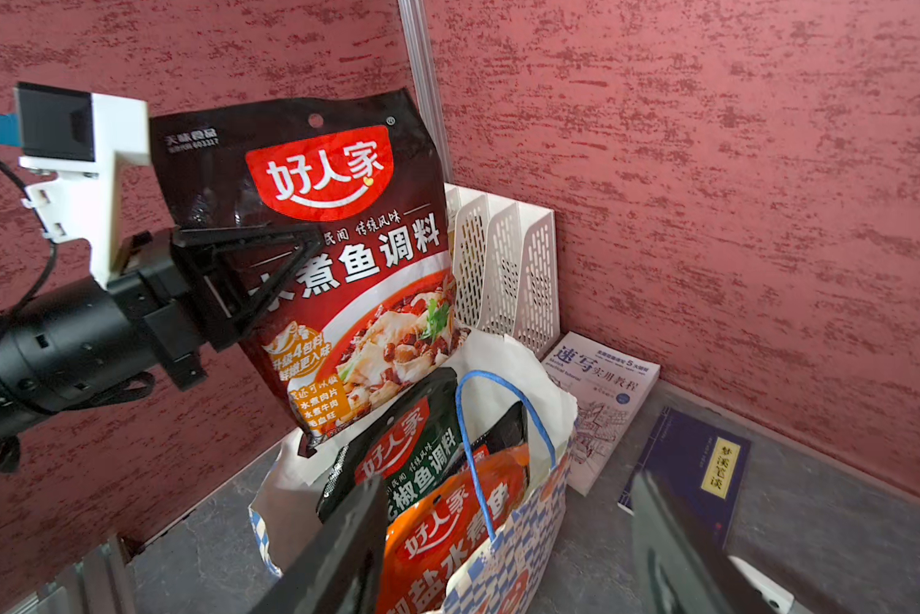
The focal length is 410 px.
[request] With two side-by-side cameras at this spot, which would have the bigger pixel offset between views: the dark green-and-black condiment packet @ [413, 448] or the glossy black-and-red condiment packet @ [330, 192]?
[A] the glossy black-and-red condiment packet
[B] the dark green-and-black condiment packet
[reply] [A]
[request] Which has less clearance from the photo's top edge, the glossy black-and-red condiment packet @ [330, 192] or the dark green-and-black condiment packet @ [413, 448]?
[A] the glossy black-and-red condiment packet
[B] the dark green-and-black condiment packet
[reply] [A]
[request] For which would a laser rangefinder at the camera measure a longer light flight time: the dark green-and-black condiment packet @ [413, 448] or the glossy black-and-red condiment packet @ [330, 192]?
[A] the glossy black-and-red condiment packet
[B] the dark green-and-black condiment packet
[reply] [B]
